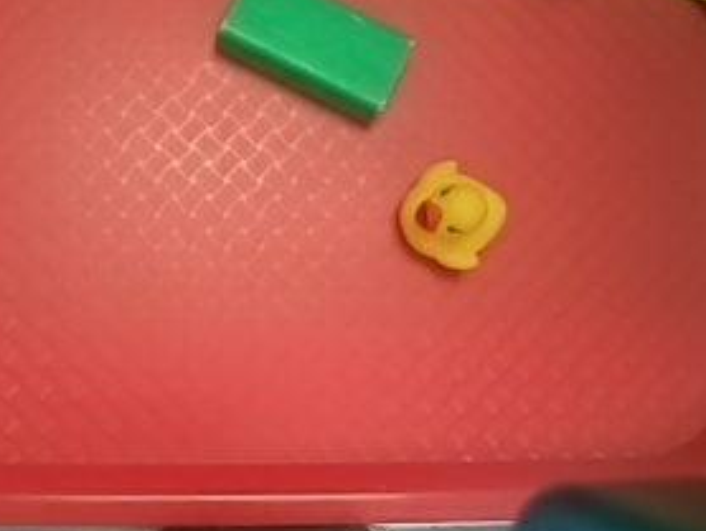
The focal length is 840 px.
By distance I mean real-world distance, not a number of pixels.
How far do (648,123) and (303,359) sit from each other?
0.493 feet

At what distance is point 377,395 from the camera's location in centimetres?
28.7

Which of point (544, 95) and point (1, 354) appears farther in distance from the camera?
point (544, 95)

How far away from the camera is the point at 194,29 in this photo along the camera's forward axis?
288 mm

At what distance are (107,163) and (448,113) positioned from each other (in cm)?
11.9

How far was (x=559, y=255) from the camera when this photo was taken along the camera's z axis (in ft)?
1.003

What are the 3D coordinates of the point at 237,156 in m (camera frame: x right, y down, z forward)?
(-0.038, -0.037, 0.286)

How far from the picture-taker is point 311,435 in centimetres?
28.1

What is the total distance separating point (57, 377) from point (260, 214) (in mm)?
87

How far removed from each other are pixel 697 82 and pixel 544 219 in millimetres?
79

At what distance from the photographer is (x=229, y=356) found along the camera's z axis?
0.911 ft

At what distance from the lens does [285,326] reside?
0.928ft

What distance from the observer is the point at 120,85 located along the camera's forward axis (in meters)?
0.280

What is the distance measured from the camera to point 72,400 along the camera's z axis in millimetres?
266

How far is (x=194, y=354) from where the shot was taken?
27.5cm

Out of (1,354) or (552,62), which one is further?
(552,62)

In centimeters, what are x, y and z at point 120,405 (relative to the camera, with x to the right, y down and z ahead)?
(-7.5, 4.6, 26.9)

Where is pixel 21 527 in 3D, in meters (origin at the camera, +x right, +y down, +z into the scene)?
(-0.108, 0.087, 0.260)

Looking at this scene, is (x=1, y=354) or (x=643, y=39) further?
(x=643, y=39)

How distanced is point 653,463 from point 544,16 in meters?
0.161

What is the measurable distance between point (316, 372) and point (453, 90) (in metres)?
0.109
